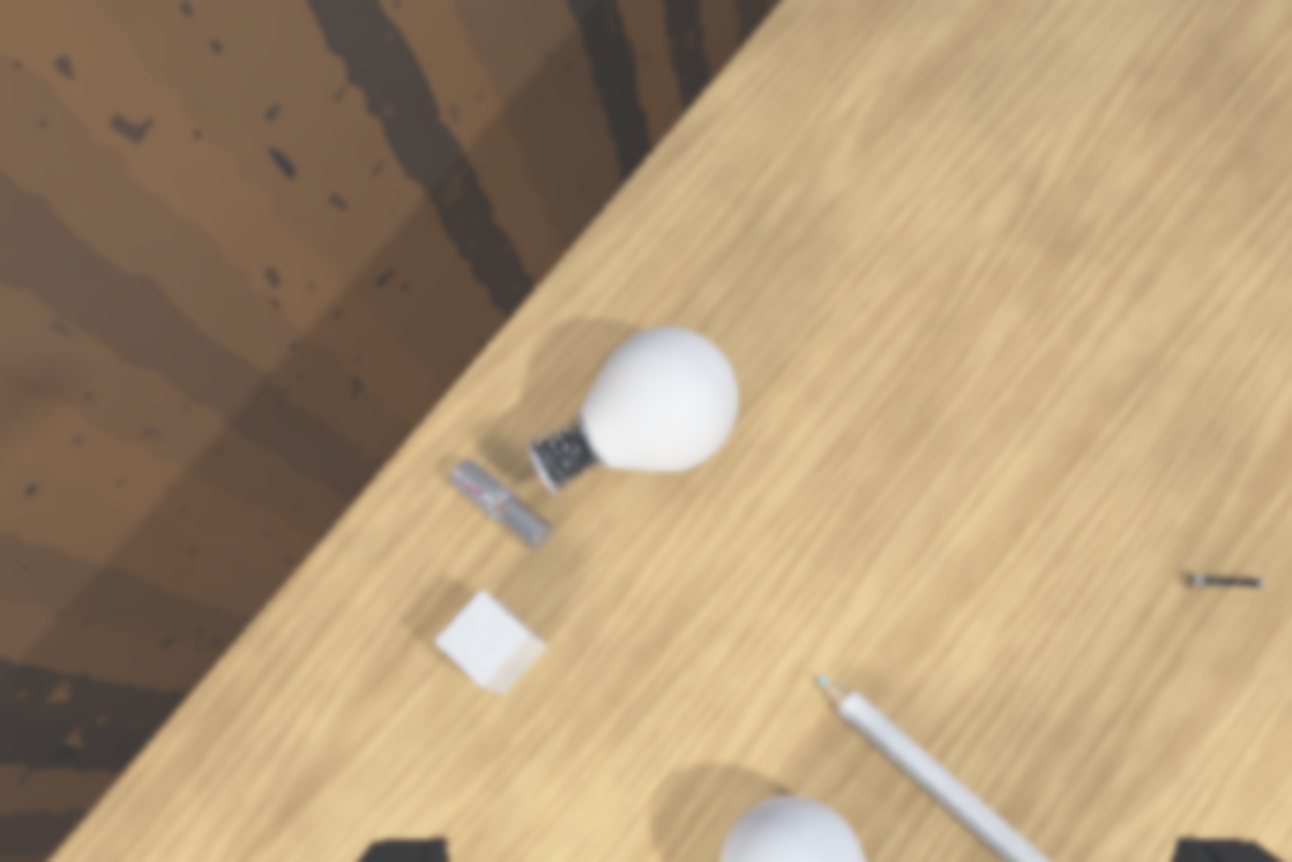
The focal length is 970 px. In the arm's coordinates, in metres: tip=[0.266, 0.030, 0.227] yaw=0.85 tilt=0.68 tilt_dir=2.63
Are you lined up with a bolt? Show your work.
Bolt: at (1224, 583)
Where the gripper would land, going straight down: (811, 819)
Offset right in the picture ~ 0.160 m
Offset up in the picture ~ 0.087 m
Picture right, in the arm's axes = (cos(yaw), sin(yaw)) = (cos(0.85), sin(0.85)) = (0.660, 0.751)
Picture up, in the arm's axes = (-sin(yaw), cos(yaw)) = (-0.751, 0.660)
Move = offset right * picture right + offset up * picture up = 0.160 * (0.660, 0.751) + 0.087 * (-0.751, 0.660) = (0.040, 0.178) m
New position = tip + move = (0.266, 0.030) + (0.040, 0.178) = (0.306, 0.208) m
Length of the move = sqrt(0.040**2 + 0.178**2) = 0.182 m
Lined up (within 0.02 m)? 0.182 >= 0.02, so no
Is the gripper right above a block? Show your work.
Block: at (490, 645)
Where the gripper would land, going straight down: (811, 819)
Offset right in the picture ~ -0.125 m
Offset up in the picture ~ 0.067 m
Picture right, in the arm's axes = (cos(yaw), sin(yaw)) = (cos(0.85), sin(0.85)) = (0.660, 0.751)
Picture up, in the arm's axes = (-sin(yaw), cos(yaw)) = (-0.751, 0.660)
Move = offset right * picture right + offset up * picture up = -0.125 * (0.660, 0.751) + 0.067 * (-0.751, 0.660) = (-0.133, -0.050) m
New position = tip + move = (0.266, 0.030) + (-0.133, -0.050) = (0.133, -0.020) m
Length of the move = sqrt((-0.133)**2 + (-0.050)**2) = 0.142 m
Lined up (within 0.02 m)? 0.142 >= 0.02, so no
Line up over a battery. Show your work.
Battery: at (500, 503)
Where the gripper would land, going straight down: (811, 819)
Offset right in the picture ~ -0.128 m
Offset up in the picture ~ 0.132 m
Picture right, in the arm's axes = (cos(yaw), sin(yaw)) = (cos(0.85), sin(0.85)) = (0.660, 0.751)
Picture up, in the arm's axes = (-sin(yaw), cos(yaw)) = (-0.751, 0.660)
Move = offset right * picture right + offset up * picture up = -0.128 * (0.660, 0.751) + 0.132 * (-0.751, 0.660) = (-0.184, -0.009) m
New position = tip + move = (0.266, 0.030) + (-0.184, -0.009) = (0.082, 0.021) m
Length of the move = sqrt((-0.184)**2 + (-0.009)**2) = 0.184 m
Lined up before moving (within 0.02 m)? 0.184 >= 0.02, so no
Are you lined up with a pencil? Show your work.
Pencil: at (978, 818)
Where the gripper would land, going straight down: (811, 819)
Offset right in the picture ~ 0.062 m
Offset up in the picture ~ 0.000 m
Picture right, in the arm's axes = (cos(yaw), sin(yaw)) = (cos(0.85), sin(0.85)) = (0.660, 0.751)
Picture up, in the arm's axes = (-sin(yaw), cos(yaw)) = (-0.751, 0.660)
Move = offset right * picture right + offset up * picture up = 0.062 * (0.660, 0.751) + 0.000 * (-0.751, 0.660) = (0.041, 0.047) m
New position = tip + move = (0.266, 0.030) + (0.041, 0.047) = (0.307, 0.077) m
Length of the move = sqrt(0.041**2 + 0.047**2) = 0.062 m
Lined up (within 0.02 m)? 0.062 >= 0.02, so no
